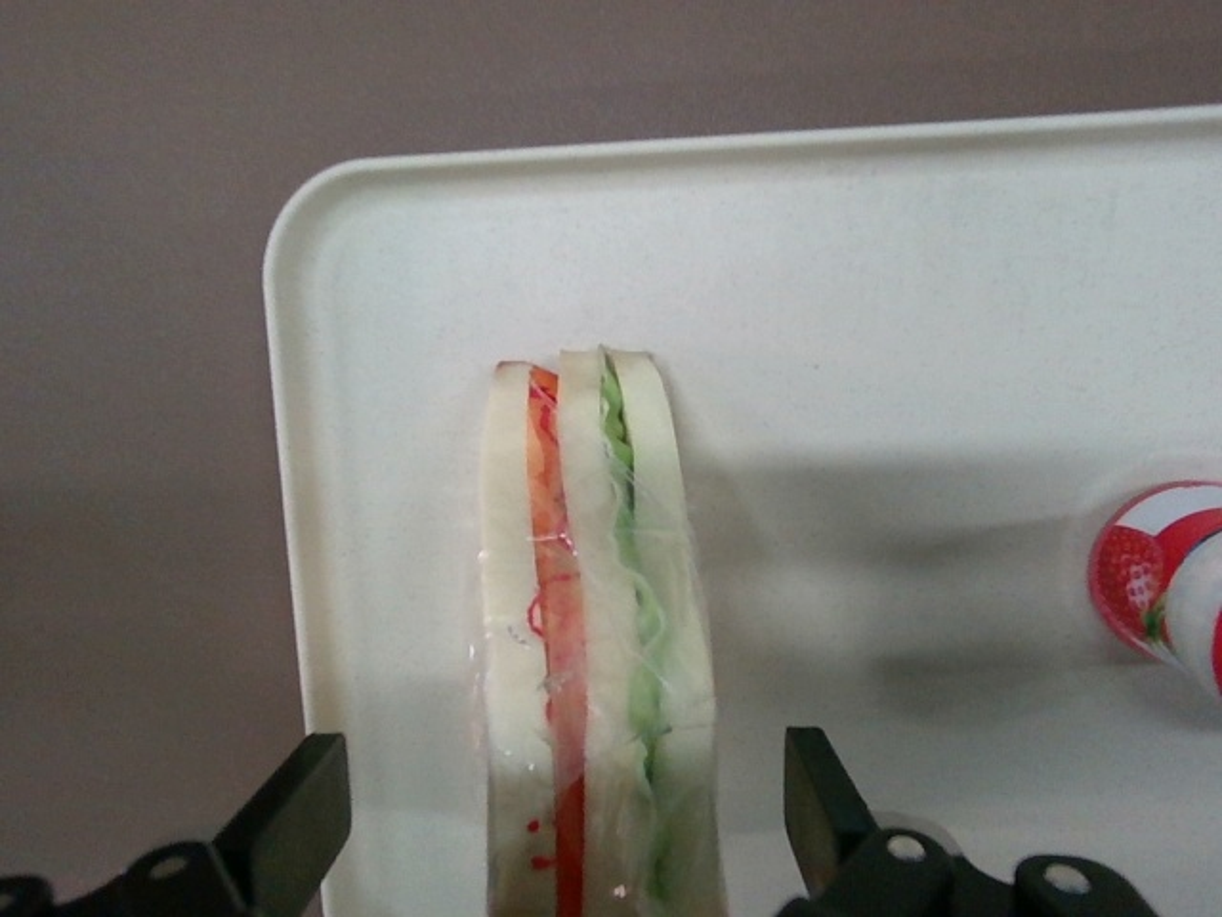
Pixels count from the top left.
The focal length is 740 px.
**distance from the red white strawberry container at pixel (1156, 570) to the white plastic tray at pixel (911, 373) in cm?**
Approx. 7 centimetres

